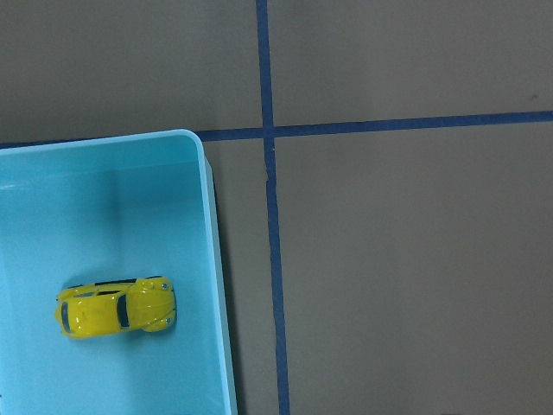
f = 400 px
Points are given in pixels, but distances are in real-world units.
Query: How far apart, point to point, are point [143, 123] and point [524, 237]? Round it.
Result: 39 centimeters
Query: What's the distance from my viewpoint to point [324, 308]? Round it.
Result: 39 centimeters
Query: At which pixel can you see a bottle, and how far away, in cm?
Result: This photo doesn't show any bottle.
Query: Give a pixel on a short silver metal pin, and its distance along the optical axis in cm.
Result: The camera can't see the short silver metal pin from here.
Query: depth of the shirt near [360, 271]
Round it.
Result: I don't see the shirt anywhere in the frame.
